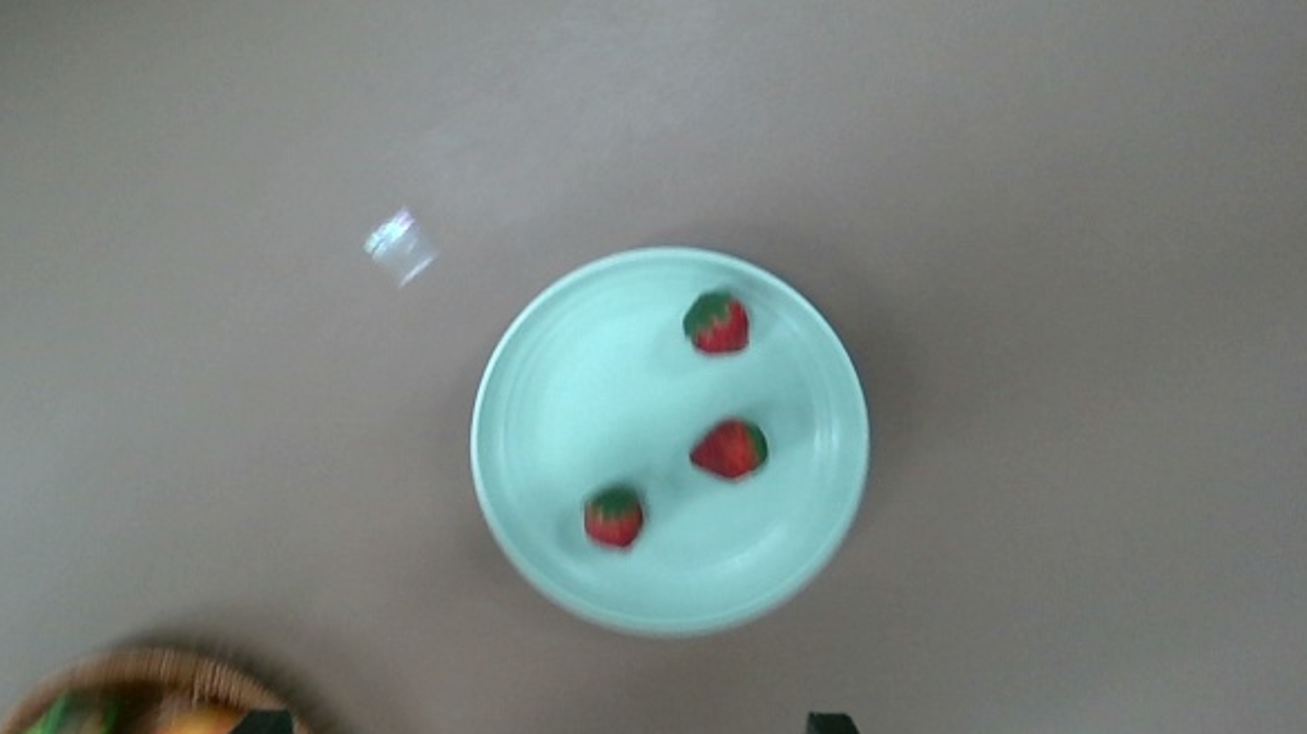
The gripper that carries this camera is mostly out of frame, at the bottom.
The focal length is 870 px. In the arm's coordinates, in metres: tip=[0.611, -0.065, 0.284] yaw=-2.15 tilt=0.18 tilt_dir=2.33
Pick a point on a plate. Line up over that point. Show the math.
Plate: at (596, 396)
Spot straight below the gripper: (609, 380)
Gap right in the picture ≈ -0.007 m
Gap up in the picture ≈ -0.008 m
Picture right, in the arm's axes = (cos(yaw), sin(yaw)) = (cos(-2.15), sin(-2.15)) = (-0.547, -0.837)
Picture up, in the arm's axes = (-sin(yaw), cos(yaw)) = (0.837, -0.547)
Move = gap right × picture right + gap up × picture up = -0.007 × (-0.547, -0.837) + (-0.008) × (0.837, -0.547) = (-0.003, 0.010) m
New position = tip + move = (0.611, -0.065) + (-0.003, 0.010) = (0.608, -0.055) m
Distance to move = √((-0.003)² + 0.010²) = 0.010 m
Lined up before moving (within 0.02 m)? 0.010 < 0.02, so yes
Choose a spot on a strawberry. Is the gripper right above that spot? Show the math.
Strawberry: at (717, 322)
Spot straight below the gripper: (609, 380)
Gap right in the picture ≈ 0.053 m
Gap up in the picture ≈ 0.034 m
Picture right, in the arm's axes = (cos(yaw), sin(yaw)) = (cos(-2.15), sin(-2.15)) = (-0.547, -0.837)
Picture up, in the arm's axes = (-sin(yaw), cos(yaw)) = (0.837, -0.547)
Move = gap right × picture right + gap up × picture up = 0.053 × (-0.547, -0.837) + 0.034 × (0.837, -0.547) = (-0.001, -0.063) m
New position = tip + move = (0.611, -0.065) + (-0.001, -0.063) = (0.610, -0.128) m
Distance to move = √((-0.001)² + (-0.063)²) = 0.063 m
Lined up (within 0.02 m)? 0.063 ≥ 0.02, so no
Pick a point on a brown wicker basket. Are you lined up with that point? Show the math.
Brown wicker basket: at (157, 683)
Spot straight below the gripper: (609, 380)
Gap right in the picture ≈ -0.251 m
Gap up in the picture ≈ -0.162 m
Picture right, in the arm's axes = (cos(yaw), sin(yaw)) = (cos(-2.15), sin(-2.15)) = (-0.547, -0.837)
Picture up, in the arm's axes = (-sin(yaw), cos(yaw)) = (0.837, -0.547)
Move = gap right × picture right + gap up × picture up = -0.251 × (-0.547, -0.837) + (-0.162) × (0.837, -0.547) = (0.002, 0.299) m
New position = tip + move = (0.611, -0.065) + (0.002, 0.299) = (0.613, 0.234) m
Distance to move = √(0.002² + 0.299²) = 0.299 m
Lined up (within 0.02 m)? 0.299 ≥ 0.02, so no
